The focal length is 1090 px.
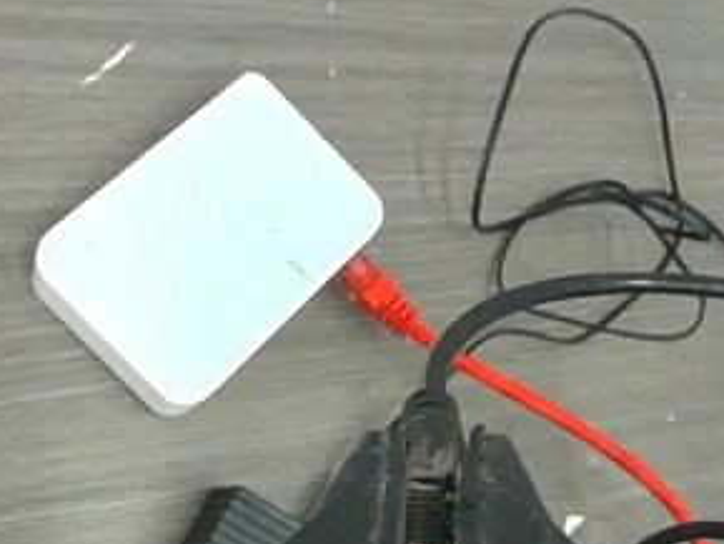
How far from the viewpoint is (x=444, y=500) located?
0.390 feet

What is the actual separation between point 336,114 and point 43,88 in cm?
10.5

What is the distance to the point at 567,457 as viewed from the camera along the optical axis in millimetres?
420

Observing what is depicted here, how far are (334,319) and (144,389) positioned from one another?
3.19 inches

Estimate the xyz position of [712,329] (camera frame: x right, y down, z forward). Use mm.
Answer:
(155, 26, 466)

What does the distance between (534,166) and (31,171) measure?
0.198m

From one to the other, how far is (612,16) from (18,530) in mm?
326

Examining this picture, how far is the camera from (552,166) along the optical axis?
0.450 meters

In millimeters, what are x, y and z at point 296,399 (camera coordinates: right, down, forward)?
(-22, 45, 380)

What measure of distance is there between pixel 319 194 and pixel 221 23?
0.261ft

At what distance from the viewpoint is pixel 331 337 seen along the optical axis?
39.1 cm

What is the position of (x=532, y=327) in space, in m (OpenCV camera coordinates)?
(0.069, 0.022, 0.428)

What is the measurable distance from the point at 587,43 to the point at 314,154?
0.537 ft

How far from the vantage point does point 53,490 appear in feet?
1.118

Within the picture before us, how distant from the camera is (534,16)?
465 millimetres

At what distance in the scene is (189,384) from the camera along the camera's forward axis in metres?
0.338

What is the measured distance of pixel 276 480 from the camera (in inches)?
14.59

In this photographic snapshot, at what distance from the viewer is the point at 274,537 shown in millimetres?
337
